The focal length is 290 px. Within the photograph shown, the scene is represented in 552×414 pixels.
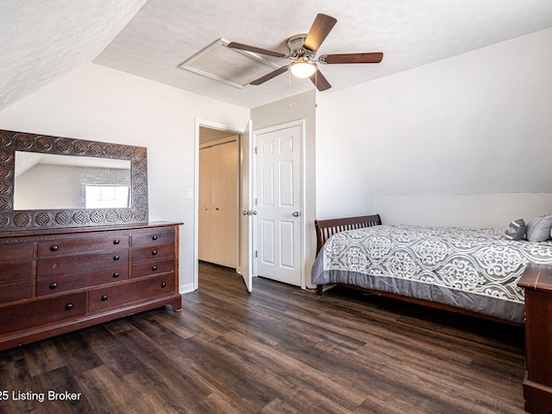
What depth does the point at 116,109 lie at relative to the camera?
3.03 meters

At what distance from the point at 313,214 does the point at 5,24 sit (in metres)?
2.93

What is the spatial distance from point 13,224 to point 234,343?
201cm

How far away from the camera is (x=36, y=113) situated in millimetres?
2577

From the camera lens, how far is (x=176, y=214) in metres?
3.46

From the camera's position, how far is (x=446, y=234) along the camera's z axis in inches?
127

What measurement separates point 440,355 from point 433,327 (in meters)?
0.51

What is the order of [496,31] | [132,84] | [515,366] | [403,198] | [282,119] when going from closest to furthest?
[515,366] < [496,31] < [132,84] < [282,119] < [403,198]

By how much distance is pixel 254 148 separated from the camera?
416 centimetres

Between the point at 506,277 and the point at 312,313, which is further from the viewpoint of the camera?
the point at 312,313

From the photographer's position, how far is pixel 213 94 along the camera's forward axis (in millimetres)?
3657

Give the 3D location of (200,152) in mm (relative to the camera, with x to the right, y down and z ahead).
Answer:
(-1316, -948, 5168)

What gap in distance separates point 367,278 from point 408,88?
207 cm

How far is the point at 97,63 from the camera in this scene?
2855mm

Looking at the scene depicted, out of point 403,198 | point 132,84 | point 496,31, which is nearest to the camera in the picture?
point 496,31

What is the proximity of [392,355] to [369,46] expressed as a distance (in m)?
2.45

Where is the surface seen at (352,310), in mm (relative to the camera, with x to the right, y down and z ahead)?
(764, 1031, 2903)

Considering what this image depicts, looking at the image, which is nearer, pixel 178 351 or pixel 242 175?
pixel 178 351

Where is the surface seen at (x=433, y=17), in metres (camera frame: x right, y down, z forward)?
(1.13, -1.36, 2.09)

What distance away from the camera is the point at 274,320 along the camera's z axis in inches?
105

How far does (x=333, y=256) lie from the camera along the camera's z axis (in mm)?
3239

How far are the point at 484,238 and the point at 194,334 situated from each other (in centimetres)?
276

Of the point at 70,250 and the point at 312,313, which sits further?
the point at 312,313
